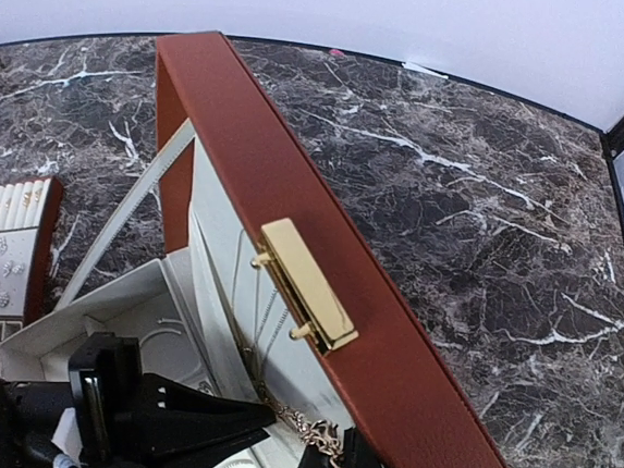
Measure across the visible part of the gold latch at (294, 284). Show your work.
True size ≈ 3.6 cm
Edge pixels: (261, 229), (333, 349)
Apparent size = √((333 − 261)² + (349 − 229)²) = 140 px
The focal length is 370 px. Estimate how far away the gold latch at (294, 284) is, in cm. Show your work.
Depth = focal length × true size / apparent size = 370 × 3.6 / 140 = 9.5 cm
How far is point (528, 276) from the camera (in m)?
0.34
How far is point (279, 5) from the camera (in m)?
0.41
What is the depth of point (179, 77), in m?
0.12
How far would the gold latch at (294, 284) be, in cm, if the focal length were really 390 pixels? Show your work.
Depth = focal length × true size / apparent size = 390 × 3.6 / 140 = 10.0 cm
